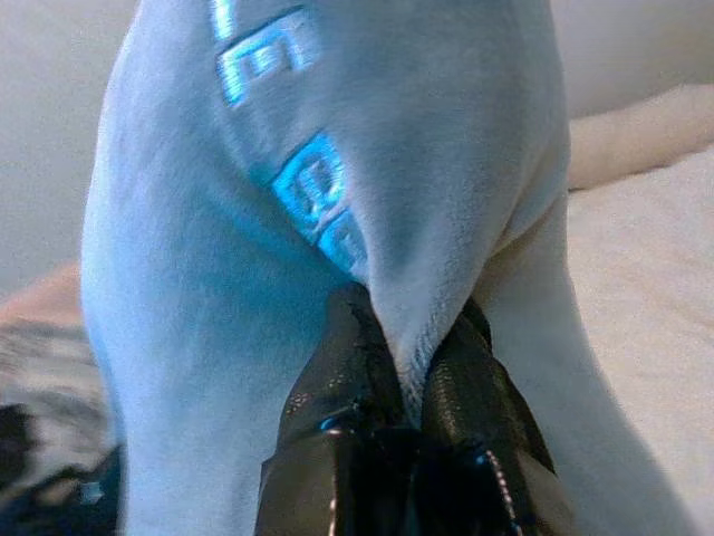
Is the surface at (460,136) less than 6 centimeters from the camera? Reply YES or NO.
NO
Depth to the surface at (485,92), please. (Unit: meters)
Its depth is about 0.074 meters.
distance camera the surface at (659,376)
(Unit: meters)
Roughly 0.438 meters.
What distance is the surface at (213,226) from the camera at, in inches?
Depth: 4.0 inches.
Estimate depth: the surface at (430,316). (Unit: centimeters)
The surface at (430,316) sits about 6.9 centimeters away.
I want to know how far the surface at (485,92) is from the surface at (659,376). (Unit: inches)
It's about 18.8 inches.
